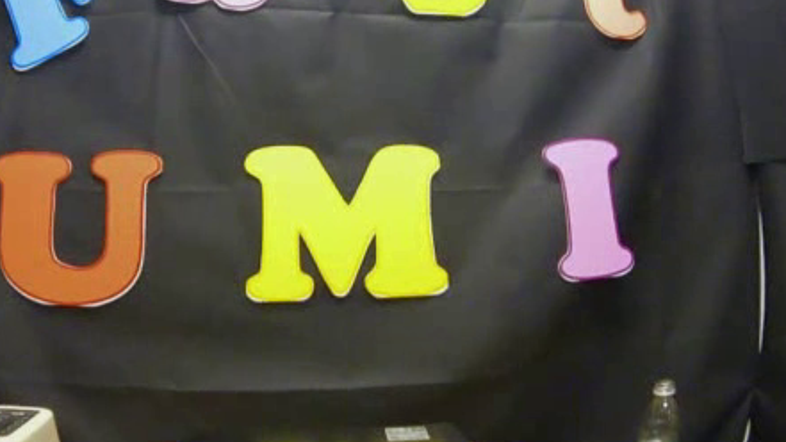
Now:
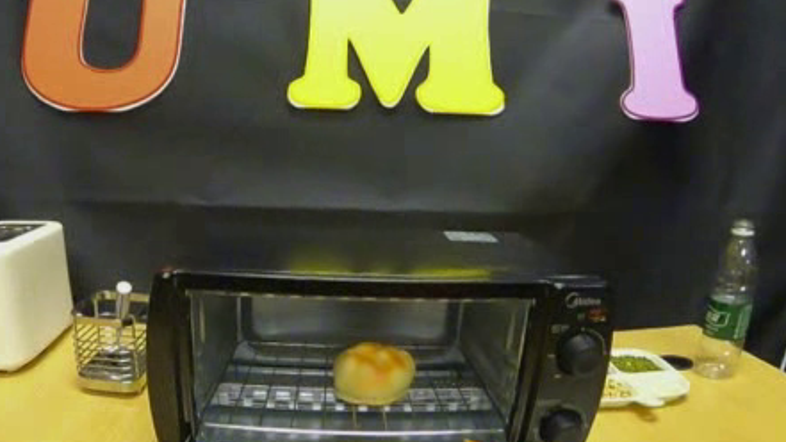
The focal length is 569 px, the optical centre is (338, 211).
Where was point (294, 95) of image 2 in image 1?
[253, 290]
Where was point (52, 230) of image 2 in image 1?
[45, 419]
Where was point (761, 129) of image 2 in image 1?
[699, 264]
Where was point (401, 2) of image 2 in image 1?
[347, 192]
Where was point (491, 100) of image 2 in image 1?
[435, 281]
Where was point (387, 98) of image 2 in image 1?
[338, 288]
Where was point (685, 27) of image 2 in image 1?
[620, 180]
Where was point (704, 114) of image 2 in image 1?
[641, 265]
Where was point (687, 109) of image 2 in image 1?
[622, 264]
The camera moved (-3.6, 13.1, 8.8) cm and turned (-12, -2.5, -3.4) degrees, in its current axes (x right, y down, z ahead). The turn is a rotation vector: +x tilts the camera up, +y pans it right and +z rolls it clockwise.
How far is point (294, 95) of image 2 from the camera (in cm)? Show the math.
Match in image 1: (253, 290)
Lens distortion: too large to triangulate
Depth by eye ≈ 82.2 cm
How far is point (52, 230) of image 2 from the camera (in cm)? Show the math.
Match in image 1: (45, 419)
Lens distortion: too large to triangulate
Depth by eye ≈ 64.4 cm
